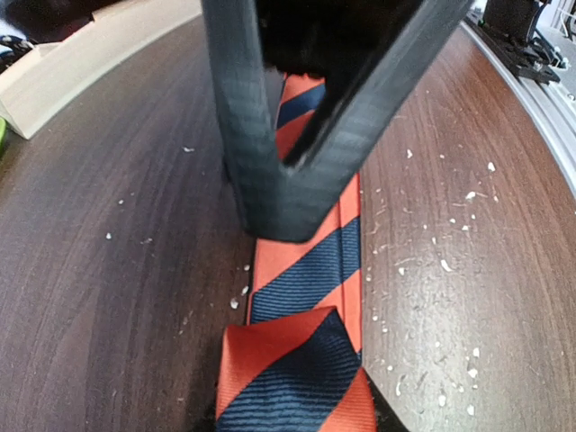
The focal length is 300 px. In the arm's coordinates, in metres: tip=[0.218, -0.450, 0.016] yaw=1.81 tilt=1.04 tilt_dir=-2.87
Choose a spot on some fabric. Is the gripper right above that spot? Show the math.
Fabric: pixel (292, 375)
Spot straight below the gripper: (298, 382)
Gap right in the picture ≈ 0.000 m
Gap up in the picture ≈ -0.002 m
Picture right, in the arm's axes = (cos(yaw), sin(yaw)) = (cos(1.81), sin(1.81)) = (-0.237, 0.972)
Picture up, in the arm's axes = (-sin(yaw), cos(yaw)) = (-0.972, -0.237)
Move = gap right × picture right + gap up × picture up = 0.000 × (-0.237, 0.972) + (-0.002) × (-0.972, -0.237) = (0.002, 0.000) m
New position = tip + move = (0.218, -0.450) + (0.002, 0.000) = (0.220, -0.450) m
Distance to move = √(0.002² + 0.000²) = 0.002 m
Lined up (within 0.02 m)? 0.002 < 0.02, so yes
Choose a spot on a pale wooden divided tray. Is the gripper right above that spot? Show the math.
Pale wooden divided tray: pixel (52, 74)
Spot straight below the gripper: (298, 382)
Gap right in the picture ≈ -0.222 m
Gap up in the picture ≈ 0.209 m
Picture right, in the arm's axes = (cos(yaw), sin(yaw)) = (cos(1.81), sin(1.81)) = (-0.237, 0.972)
Picture up, in the arm's axes = (-sin(yaw), cos(yaw)) = (-0.972, -0.237)
Move = gap right × picture right + gap up × picture up = -0.222 × (-0.237, 0.972) + 0.209 × (-0.972, -0.237) = (-0.151, -0.265) m
New position = tip + move = (0.218, -0.450) + (-0.151, -0.265) = (0.067, -0.715) m
Distance to move = √((-0.151)² + (-0.265)²) = 0.305 m
Lined up (within 0.02 m)? 0.305 ≥ 0.02, so no
